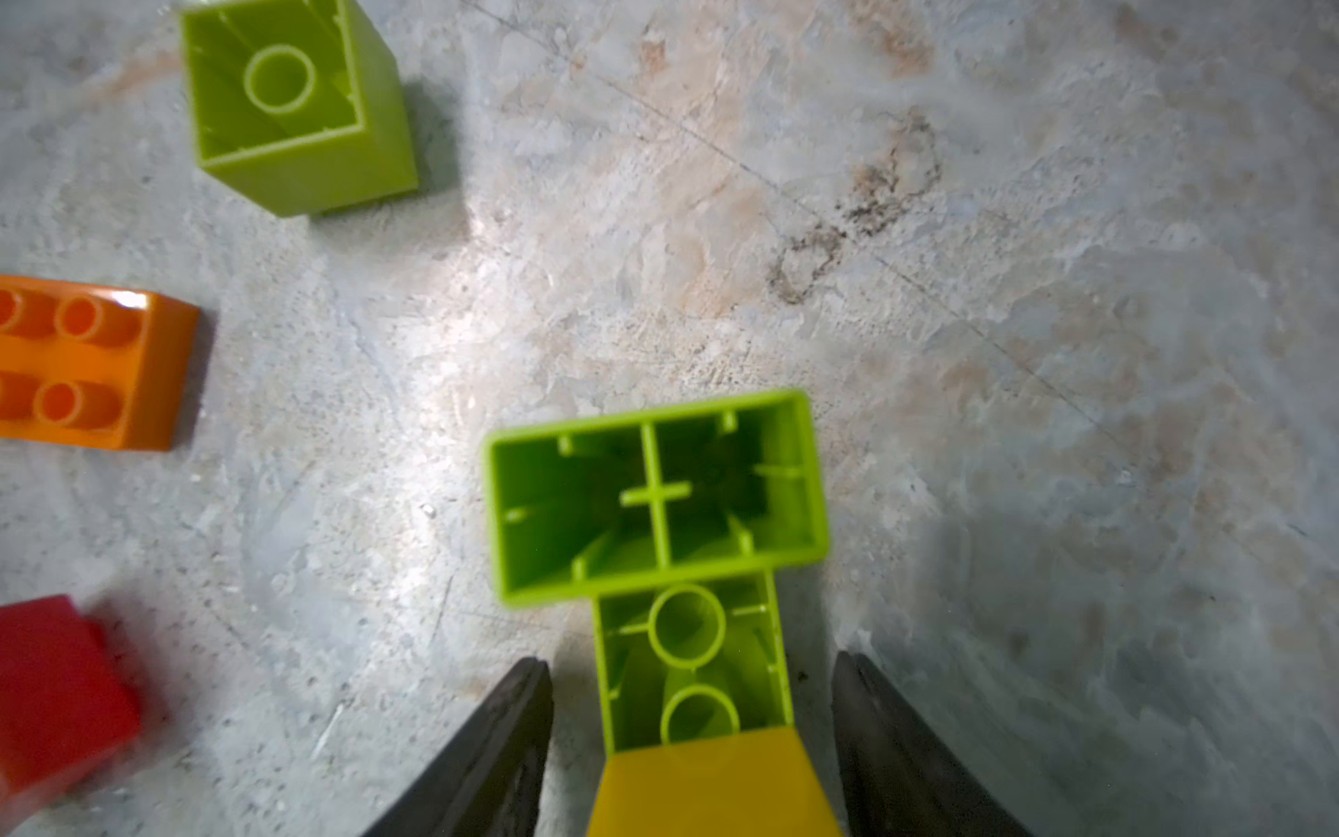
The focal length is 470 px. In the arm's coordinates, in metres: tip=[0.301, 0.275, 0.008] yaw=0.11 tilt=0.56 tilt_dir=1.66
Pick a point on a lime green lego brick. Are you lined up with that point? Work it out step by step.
Lime green lego brick: at (290, 65)
Spot straight below the gripper: (684, 672)
Error right in the picture ≈ -0.081 m
Error up in the picture ≈ 0.115 m
Picture right, in the arm's axes = (cos(yaw), sin(yaw)) = (cos(0.11), sin(0.11)) = (0.994, 0.110)
Picture up, in the arm's axes = (-sin(yaw), cos(yaw)) = (-0.110, 0.994)
Move = error right · picture right + error up · picture up = -0.081 · (0.994, 0.110) + 0.115 · (-0.110, 0.994) = (-0.093, 0.105) m
Goal = tip + move = (0.301, 0.275) + (-0.093, 0.105) = (0.208, 0.380) m
Length of the move = √((-0.093)² + 0.105²) = 0.140 m
Lined up (within 0.02 m)? 0.140 ≥ 0.02, so no
